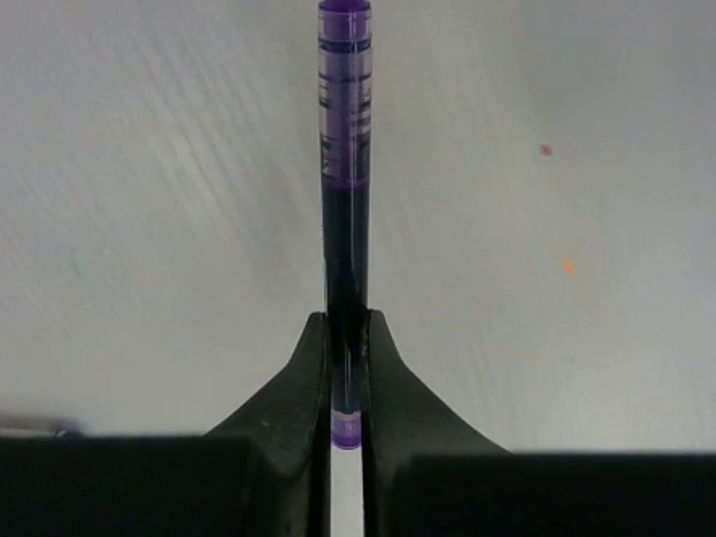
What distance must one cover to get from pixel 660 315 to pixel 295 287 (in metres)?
0.13

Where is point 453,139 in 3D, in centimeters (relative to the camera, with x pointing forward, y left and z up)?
(18.8, -2.9, 3.9)

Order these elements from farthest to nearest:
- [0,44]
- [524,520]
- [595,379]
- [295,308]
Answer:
[595,379] → [295,308] → [0,44] → [524,520]

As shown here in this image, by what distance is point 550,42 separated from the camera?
0.18 m

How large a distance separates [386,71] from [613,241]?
0.305 ft

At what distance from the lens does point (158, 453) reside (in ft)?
0.11

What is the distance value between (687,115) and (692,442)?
12.8cm

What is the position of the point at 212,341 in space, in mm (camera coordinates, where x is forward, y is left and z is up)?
(211, 48, -24)

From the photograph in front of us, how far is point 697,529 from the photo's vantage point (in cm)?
3.2

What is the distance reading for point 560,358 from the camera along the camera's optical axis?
22.4cm

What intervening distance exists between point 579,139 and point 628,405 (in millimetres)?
105

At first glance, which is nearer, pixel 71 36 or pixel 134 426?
pixel 71 36

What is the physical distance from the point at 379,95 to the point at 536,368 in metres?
0.11

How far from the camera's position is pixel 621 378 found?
229mm

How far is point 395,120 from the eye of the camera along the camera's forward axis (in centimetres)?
18.5

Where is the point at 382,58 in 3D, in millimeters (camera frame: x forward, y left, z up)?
(177, -7, 59)

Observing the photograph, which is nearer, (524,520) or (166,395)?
(524,520)

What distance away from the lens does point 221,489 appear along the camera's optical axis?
3.4 centimetres

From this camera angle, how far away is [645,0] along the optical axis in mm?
176

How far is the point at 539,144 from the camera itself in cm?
19.1

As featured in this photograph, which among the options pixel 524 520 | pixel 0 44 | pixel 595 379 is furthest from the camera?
pixel 595 379

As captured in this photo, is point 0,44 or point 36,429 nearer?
point 0,44

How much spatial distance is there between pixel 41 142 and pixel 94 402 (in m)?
0.09
